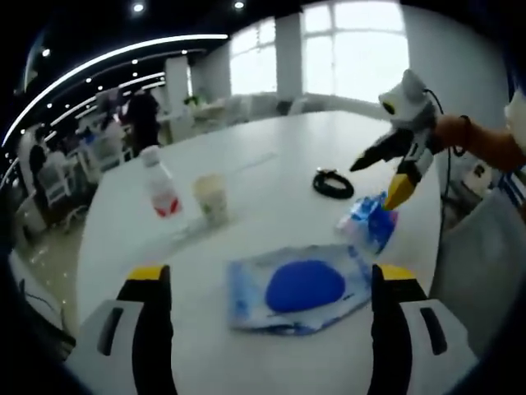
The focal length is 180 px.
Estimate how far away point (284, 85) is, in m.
2.77
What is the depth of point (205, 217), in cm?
33.2
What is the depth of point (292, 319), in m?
0.17
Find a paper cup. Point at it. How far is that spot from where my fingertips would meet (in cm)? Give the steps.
Where the fingertips would meet: at (266, 260), depth: about 12.4 cm
Paper cup: at (209, 187), depth: about 30.6 cm
Forward = object depth - fingertip depth = 30.6 - 12.4 = 18.2 cm
Right of the fingertips: about -10.9 cm
Down from the fingertips: about -6.1 cm
Total distance = sqrt(forward^2 + right^2 + down^2) = sqrt(18.2^2 + (-10.9)^2 + (-6.1)^2) = 22.1 cm
